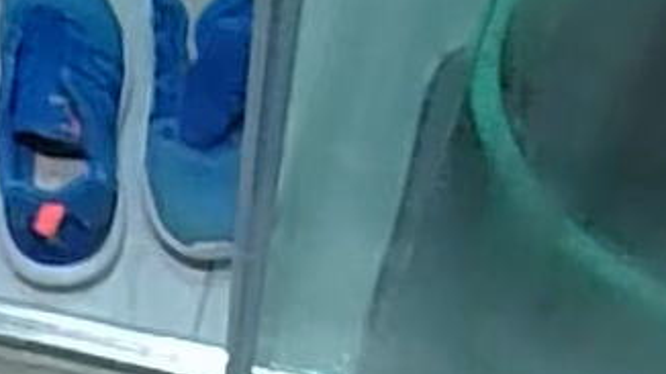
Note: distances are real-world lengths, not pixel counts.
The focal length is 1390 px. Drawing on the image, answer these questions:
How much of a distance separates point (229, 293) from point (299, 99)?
199mm

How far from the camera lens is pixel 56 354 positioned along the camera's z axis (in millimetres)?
908

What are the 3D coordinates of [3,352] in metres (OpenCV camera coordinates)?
(-0.219, 0.110, 0.911)

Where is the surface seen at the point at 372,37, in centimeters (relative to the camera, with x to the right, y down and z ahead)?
(3.2, -12.3, 114.8)

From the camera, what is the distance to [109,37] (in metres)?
1.061

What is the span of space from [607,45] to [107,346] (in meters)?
0.448

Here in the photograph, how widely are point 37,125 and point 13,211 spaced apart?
71mm

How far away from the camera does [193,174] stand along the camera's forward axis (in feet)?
3.251

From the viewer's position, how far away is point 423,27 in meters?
1.145

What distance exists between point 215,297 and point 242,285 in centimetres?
2.1

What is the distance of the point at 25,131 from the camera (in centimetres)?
96.2

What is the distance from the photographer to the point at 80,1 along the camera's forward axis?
1.059m

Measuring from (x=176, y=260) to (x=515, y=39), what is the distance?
0.320 m

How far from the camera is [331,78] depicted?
112.8cm

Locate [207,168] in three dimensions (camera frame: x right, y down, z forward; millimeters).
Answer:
(-90, -13, 988)

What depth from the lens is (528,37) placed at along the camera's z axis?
1.094 m

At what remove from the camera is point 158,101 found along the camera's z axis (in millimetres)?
997
